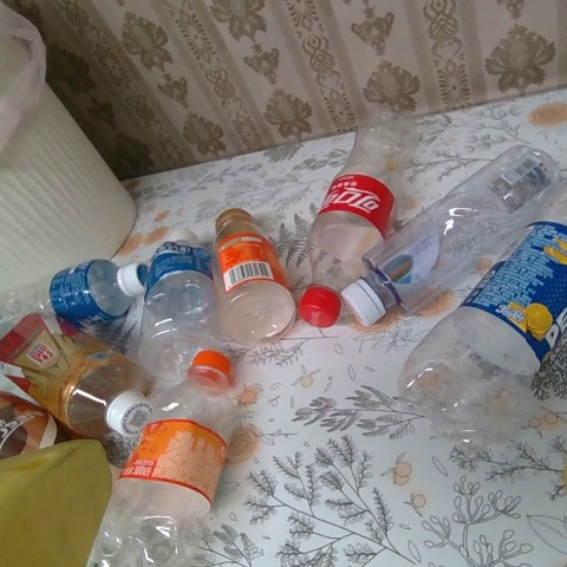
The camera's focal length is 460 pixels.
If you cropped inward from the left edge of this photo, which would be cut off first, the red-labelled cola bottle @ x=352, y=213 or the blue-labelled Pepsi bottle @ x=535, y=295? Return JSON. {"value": "the red-labelled cola bottle"}
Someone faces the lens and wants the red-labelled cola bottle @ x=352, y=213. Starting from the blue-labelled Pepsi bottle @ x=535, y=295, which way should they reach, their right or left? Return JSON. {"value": "right"}
